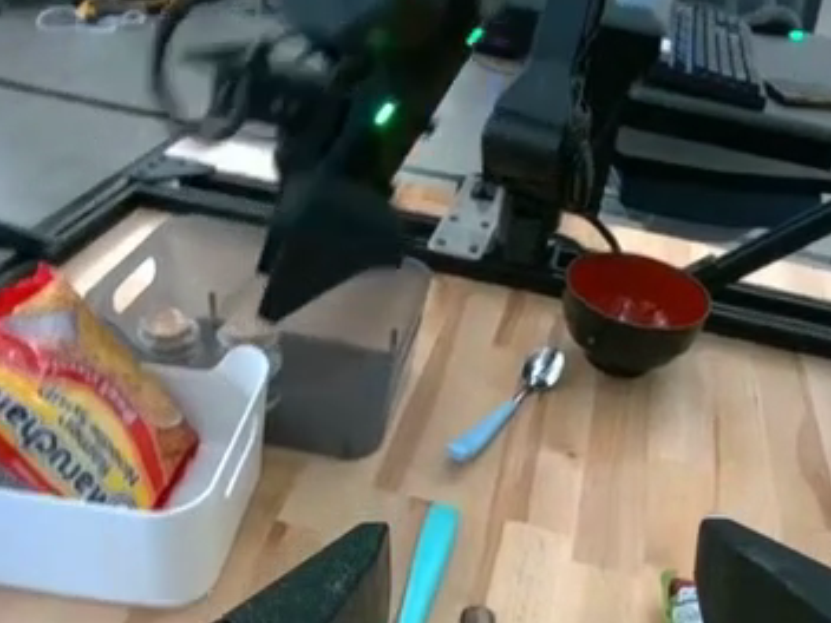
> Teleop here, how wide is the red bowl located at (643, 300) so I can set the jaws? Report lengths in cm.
Approximately 11.0 centimeters.
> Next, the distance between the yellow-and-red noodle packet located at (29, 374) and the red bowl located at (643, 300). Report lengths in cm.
Close to 44.7 centimeters.
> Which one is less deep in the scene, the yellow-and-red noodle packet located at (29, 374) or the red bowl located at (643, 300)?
The yellow-and-red noodle packet is nearer the lens.
